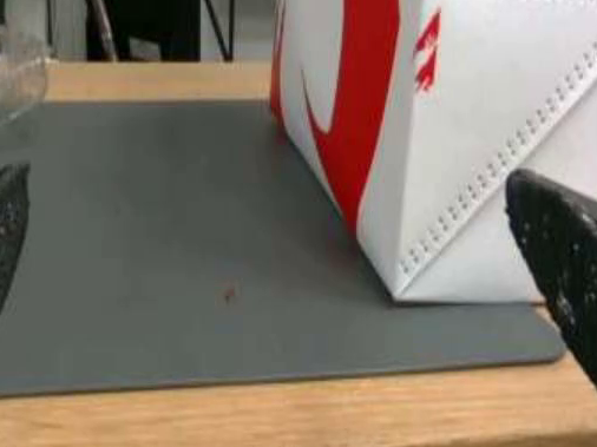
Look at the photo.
Is the surface at (110, 348) less than 10 centimeters out from the lens?
No

Quick one: depth of the surface at (20, 442)? (Unit: centimetres) No need to be exact. Use a full sentence.
Measured from the camera, the surface at (20, 442) is 16 centimeters away.

What distance is the surface at (404, 177) from the camera at? (Unit: centimetres) No need to be exact. Use a full sentence.
Along the camera's viewing axis, the surface at (404, 177) is 23 centimeters out.

Say how much deeper the surface at (280, 184) sits than the surface at (281, 332). (Unit: centimetres) No need to be exact. Use a full sentence.
The surface at (280, 184) is farther from the camera than the surface at (281, 332) by 14 centimeters.

Report the depth value at the surface at (110, 350). (Unit: centimetres) No need to be exact. Use a full sentence.
As far as I can tell, the surface at (110, 350) is 20 centimeters from the camera.

How far off is the surface at (112, 221) from whoever took this picture? (Unit: centimetres) No need to be exact. Use a full sentence.
The surface at (112, 221) has a depth from the camera of 30 centimeters.

Kindly provide the distance between the surface at (280, 184) and the surface at (112, 221). (Unit: centimetres) No need to be exact. Use a full sentence.
The surface at (280, 184) and the surface at (112, 221) sit about 11 centimeters from each other.

